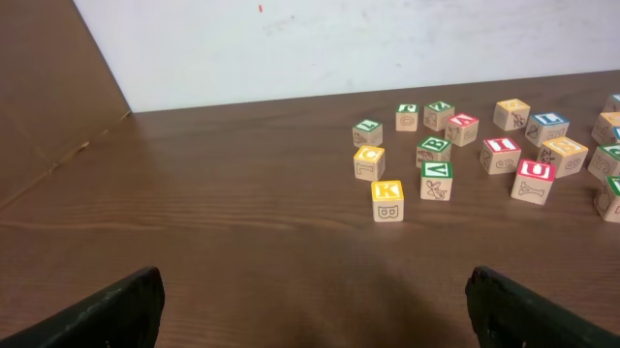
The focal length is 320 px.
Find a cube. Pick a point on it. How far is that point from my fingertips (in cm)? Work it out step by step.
Where the fingertips would meet: at (309, 285), depth ~ 9.5 cm
Cube: at (463, 128), depth ~ 39.3 cm
Forward = object depth - fingertip depth = 39.3 - 9.5 = 29.8 cm
Right of the fingertips ~ 19.0 cm
Down from the fingertips ~ -9.2 cm
Straight-line distance = sqrt(forward**2 + right**2 + down**2) = sqrt(29.8**2 + 19.0**2 + (-9.2)**2) = 36.5 cm
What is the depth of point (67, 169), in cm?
53.0
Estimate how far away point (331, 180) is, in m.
0.39
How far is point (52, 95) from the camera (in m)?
0.54
